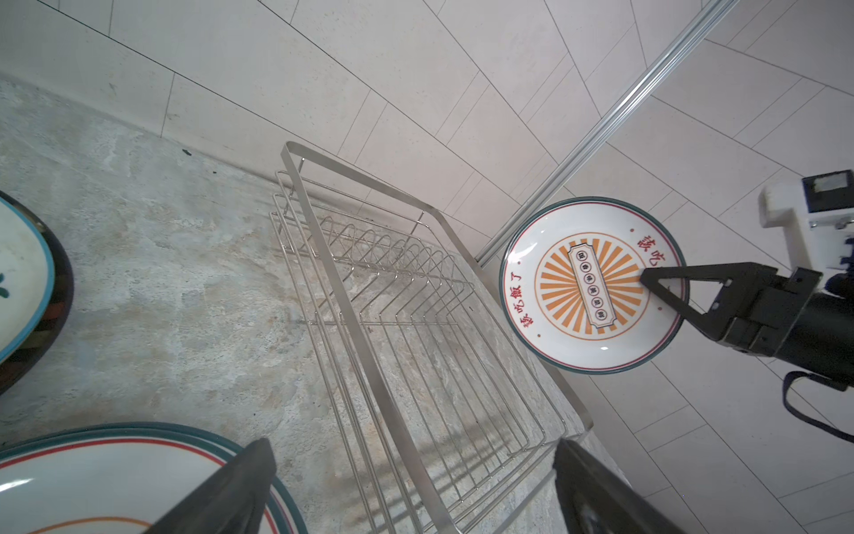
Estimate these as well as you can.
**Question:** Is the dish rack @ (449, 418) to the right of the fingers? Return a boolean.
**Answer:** true

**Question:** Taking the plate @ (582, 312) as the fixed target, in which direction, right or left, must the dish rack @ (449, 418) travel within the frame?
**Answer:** right

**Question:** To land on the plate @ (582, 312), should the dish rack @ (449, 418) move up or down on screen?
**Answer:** up

